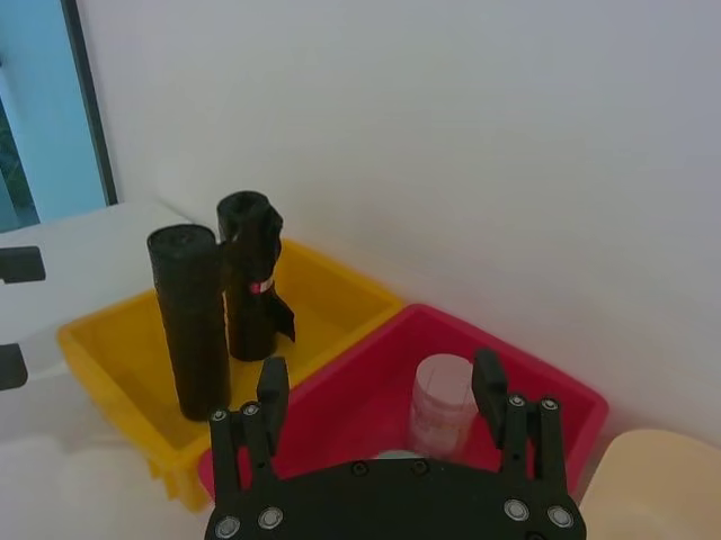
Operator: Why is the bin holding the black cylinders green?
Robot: It isn't green; the bin holding the black cylinders is yellow.
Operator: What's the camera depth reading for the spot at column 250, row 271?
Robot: The camera sees the spot at column 250, row 271 at a depth of 36.6 centimeters.
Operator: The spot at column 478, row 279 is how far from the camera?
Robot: By my estimate, the spot at column 478, row 279 is 38.1 centimeters from the camera.
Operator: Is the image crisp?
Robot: No, it's somewhat soft and hazy
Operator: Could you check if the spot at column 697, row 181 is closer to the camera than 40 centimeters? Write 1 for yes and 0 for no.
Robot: 1
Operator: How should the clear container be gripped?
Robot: Gently, by its sides
